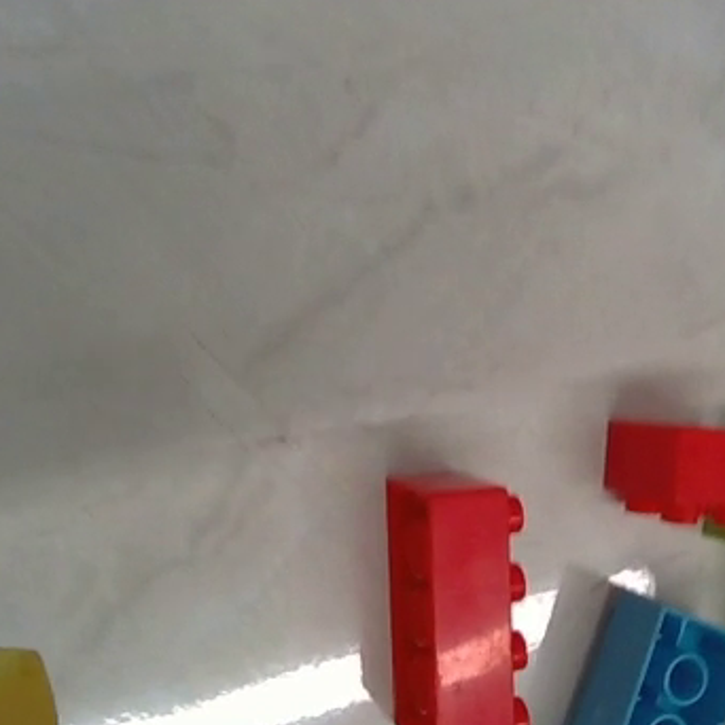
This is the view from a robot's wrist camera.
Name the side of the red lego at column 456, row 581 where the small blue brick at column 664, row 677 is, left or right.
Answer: right
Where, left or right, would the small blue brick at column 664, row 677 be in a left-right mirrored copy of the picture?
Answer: left
